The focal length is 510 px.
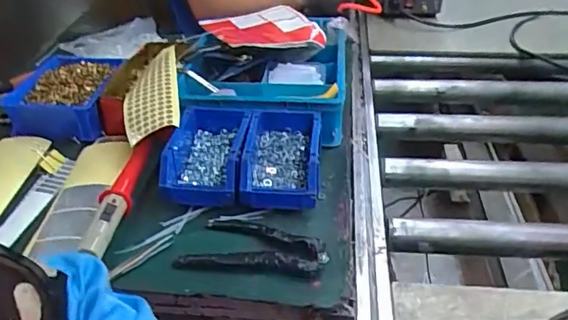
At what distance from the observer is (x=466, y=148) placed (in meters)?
1.00

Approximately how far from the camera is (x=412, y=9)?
136.6 cm

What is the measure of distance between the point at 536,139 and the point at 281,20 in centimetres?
54.1

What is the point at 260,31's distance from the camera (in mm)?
1010

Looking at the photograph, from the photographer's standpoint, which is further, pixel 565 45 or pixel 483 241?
pixel 565 45

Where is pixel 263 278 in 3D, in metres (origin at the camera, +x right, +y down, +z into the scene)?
(-0.023, 0.136, 0.591)

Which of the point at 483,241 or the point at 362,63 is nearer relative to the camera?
the point at 483,241

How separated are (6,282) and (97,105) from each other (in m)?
0.53

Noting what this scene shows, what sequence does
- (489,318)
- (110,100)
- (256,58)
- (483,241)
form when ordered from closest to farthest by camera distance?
(489,318) → (483,241) → (110,100) → (256,58)

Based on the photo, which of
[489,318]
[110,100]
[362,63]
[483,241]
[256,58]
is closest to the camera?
[489,318]

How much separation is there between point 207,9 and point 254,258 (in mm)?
793

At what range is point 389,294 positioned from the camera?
60.3 cm

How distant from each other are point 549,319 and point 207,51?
2.225 feet

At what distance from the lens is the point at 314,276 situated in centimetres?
58.8

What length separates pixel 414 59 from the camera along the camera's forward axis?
1.23m

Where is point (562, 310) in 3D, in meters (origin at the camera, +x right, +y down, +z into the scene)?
(0.309, 0.166, 0.570)

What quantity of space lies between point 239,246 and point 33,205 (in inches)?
12.17

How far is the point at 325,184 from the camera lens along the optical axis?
29.01 inches

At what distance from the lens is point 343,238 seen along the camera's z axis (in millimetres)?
633

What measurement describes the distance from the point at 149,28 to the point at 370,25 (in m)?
0.60

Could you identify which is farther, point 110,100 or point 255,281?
point 110,100

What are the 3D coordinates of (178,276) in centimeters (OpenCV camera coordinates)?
(-12.2, 13.5, 59.5)

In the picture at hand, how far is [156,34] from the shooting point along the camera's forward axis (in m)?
1.08
